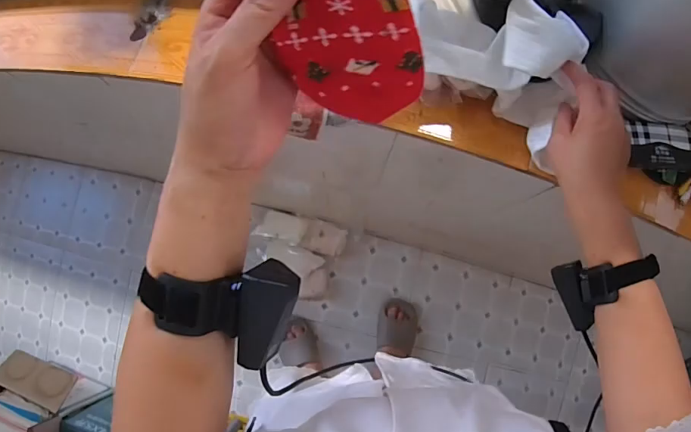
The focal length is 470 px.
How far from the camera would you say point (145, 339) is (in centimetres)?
27.5

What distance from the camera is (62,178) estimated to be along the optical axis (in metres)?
1.480

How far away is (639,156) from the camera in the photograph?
495mm

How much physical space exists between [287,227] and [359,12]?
3.766ft

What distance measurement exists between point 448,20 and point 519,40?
0.082 m

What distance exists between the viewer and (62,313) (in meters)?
1.416

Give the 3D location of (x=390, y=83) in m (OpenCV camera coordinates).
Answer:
(0.023, -0.072, 0.245)

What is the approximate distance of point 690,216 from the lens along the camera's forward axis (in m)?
0.501

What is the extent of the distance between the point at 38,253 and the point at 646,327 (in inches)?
69.57

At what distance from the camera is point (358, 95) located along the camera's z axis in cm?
25.4

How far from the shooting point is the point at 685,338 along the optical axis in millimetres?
1373

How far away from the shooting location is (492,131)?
1.697 feet

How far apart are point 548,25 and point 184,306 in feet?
1.277

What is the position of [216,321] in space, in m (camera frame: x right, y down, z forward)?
(-0.084, 0.065, 0.287)

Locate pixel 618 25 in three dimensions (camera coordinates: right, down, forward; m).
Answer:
(0.286, -0.228, 0.420)

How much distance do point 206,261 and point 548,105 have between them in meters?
0.411

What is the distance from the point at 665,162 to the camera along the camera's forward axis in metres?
0.485
